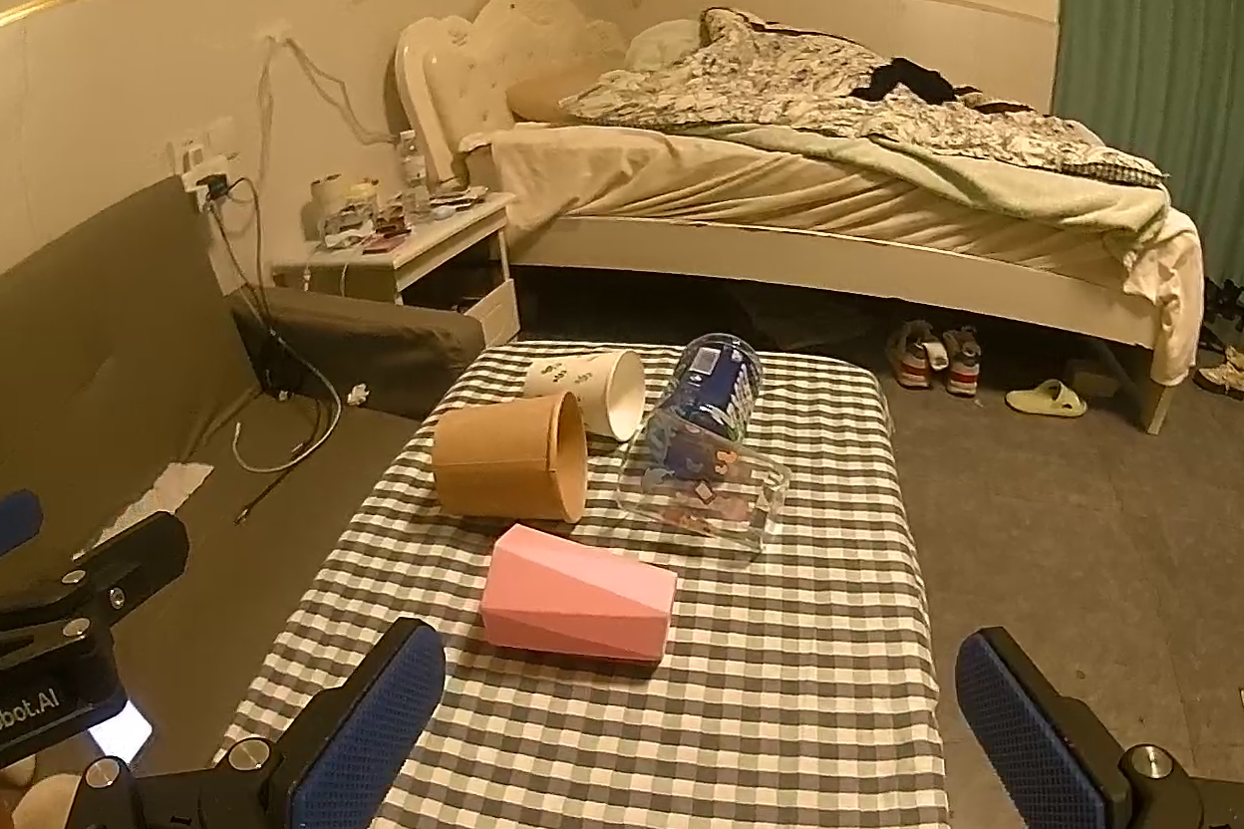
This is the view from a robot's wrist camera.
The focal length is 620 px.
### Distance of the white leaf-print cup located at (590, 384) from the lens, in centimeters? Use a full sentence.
In camera coordinates, the white leaf-print cup located at (590, 384) has a depth of 44.9 cm.

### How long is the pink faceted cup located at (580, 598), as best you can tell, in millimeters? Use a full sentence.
Measured end to end, the pink faceted cup located at (580, 598) is approximately 97 mm.

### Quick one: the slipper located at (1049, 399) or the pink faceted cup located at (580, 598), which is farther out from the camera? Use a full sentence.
For the pink faceted cup located at (580, 598) versus the slipper located at (1049, 399), the deeper object is the slipper.

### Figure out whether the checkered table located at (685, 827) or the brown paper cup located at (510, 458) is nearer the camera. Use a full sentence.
Comparing the brown paper cup located at (510, 458) with the checkered table located at (685, 827), the nearer to the camera is the checkered table.

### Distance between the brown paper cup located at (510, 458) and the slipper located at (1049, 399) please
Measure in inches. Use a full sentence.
A straight line from the brown paper cup located at (510, 458) to the slipper located at (1049, 399) would be 59.6 in long.

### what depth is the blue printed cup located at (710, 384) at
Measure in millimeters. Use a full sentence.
In camera coordinates, the blue printed cup located at (710, 384) has a depth of 436 mm.

